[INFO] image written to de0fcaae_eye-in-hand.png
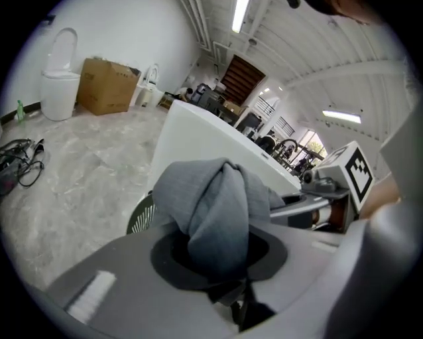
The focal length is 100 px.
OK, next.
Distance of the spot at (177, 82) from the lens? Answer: 2.95 m, roughly.
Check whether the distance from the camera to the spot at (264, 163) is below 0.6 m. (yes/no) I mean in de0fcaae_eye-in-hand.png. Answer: yes
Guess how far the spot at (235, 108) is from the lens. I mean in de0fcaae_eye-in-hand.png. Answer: It's 2.75 m away.
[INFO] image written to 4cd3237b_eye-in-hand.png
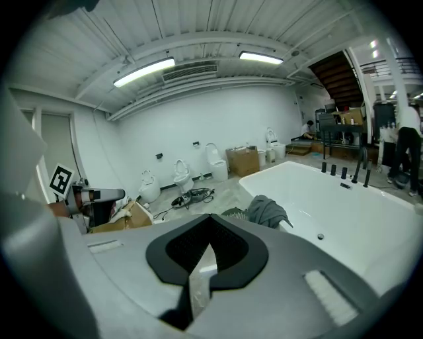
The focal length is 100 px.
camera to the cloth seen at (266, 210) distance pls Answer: Roughly 0.50 m.
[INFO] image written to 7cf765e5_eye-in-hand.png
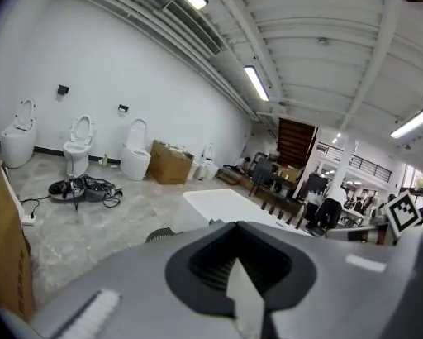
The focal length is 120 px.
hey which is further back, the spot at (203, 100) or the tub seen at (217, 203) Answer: The more distant is the spot at (203, 100).
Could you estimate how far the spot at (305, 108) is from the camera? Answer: Looks like 2.53 m.
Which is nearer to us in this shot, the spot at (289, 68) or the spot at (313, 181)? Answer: The spot at (289, 68) is nearer.
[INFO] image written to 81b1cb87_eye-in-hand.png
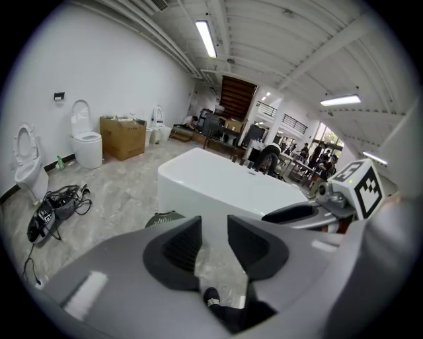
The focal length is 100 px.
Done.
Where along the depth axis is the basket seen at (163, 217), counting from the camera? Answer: Maybe 0.63 m.
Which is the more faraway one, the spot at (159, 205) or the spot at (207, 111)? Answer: The spot at (207, 111) is further away.
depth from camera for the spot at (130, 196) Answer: About 0.88 m from the camera.
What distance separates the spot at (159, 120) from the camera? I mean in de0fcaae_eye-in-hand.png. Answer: Around 1.57 m.
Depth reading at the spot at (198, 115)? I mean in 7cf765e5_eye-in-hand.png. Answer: Roughly 3.05 m.
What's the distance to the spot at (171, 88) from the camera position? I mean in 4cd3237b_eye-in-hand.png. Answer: Somewhere near 1.98 m.
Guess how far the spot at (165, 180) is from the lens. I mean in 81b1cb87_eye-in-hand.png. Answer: Approximately 0.56 m.
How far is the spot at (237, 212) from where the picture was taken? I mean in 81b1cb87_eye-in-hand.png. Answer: 0.52 m from the camera.
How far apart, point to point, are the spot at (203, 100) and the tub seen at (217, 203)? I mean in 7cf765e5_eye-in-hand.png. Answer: ~2.69 m
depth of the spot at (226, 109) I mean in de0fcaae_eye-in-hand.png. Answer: Looks like 2.41 m.
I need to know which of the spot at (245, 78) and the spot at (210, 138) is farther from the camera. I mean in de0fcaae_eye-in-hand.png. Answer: The spot at (245, 78) sits farther back.
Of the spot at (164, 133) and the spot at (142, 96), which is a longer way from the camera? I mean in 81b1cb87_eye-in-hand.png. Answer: I think the spot at (164, 133).
